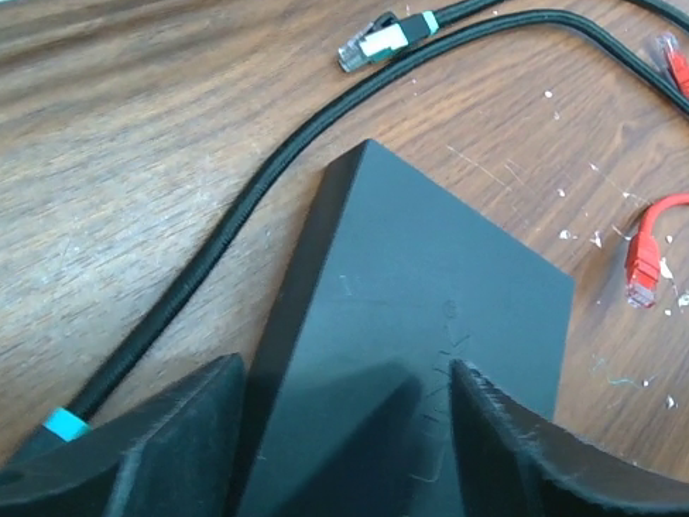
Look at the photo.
> please estimate depth for the surface at <357, 62>
A) 0.293 m
B) 0.195 m
B) 0.195 m
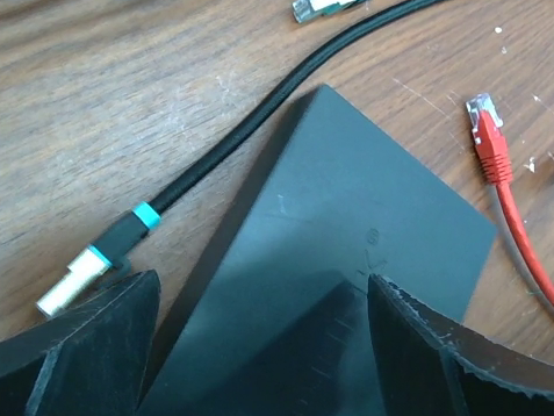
> please estimate depth for the surface at <480, 112>
A) 0.118 m
B) 0.066 m
C) 0.209 m
C) 0.209 m
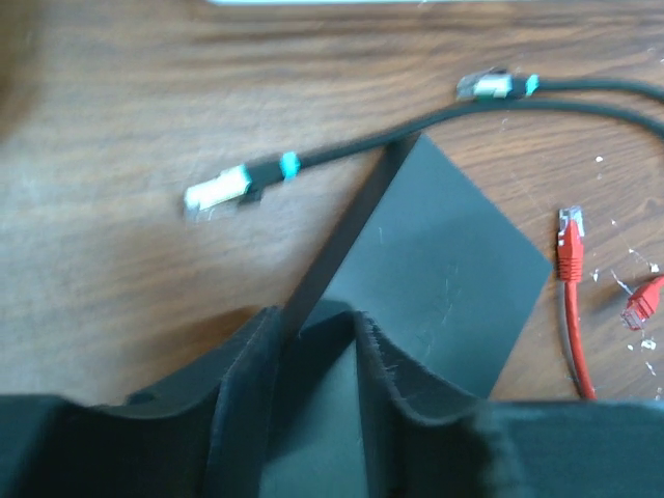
> please estimate depth for the surface at <418, 58>
A) 0.382 m
B) 0.268 m
C) 0.545 m
D) 0.188 m
D) 0.188 m
